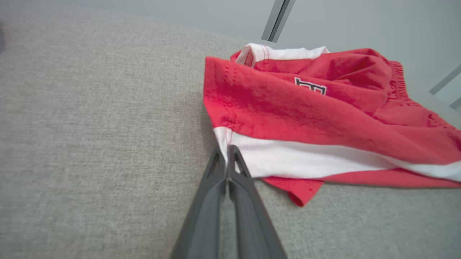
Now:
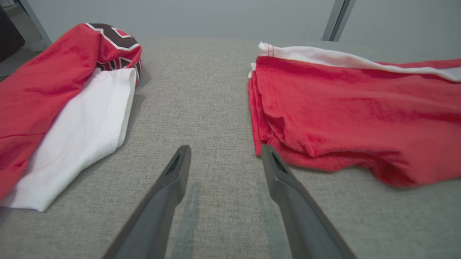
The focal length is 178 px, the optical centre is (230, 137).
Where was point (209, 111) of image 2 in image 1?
[77, 104]
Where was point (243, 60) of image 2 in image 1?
[156, 41]
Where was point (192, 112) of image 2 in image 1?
[46, 104]
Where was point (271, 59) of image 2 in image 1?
moved
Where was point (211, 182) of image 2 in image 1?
[39, 226]
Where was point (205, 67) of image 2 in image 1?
[97, 43]
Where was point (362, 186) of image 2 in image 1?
[273, 212]
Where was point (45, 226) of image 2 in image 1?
out of view
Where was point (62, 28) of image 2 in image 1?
out of view
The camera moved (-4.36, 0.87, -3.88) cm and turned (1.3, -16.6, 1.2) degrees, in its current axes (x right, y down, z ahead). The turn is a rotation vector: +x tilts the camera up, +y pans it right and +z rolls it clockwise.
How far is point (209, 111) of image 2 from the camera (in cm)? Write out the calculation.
In image 1: (77, 104)
Lens distortion: too large to triangulate
Estimated depth ≈ 17.7 cm
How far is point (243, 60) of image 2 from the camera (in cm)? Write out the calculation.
In image 1: (156, 41)
Lens distortion: small
Corrected for the turn = (156, 41) rotated by (-1.3, 16.6, -1.2) degrees = (210, 54)
Parallax in x = 210 − 243 = -33 px
Pixels from centre = 210 − 230 = -20 px
Depth = (focal length × move right − pixels from centre × move ahead) ÷ parallax = (178 × (-4.36) − (-20) × (-3.88)) ÷ (-33) = (-776.08 − 77.6) ÷ (-33) = -853.68 ÷ (-33) = 25.9 cm
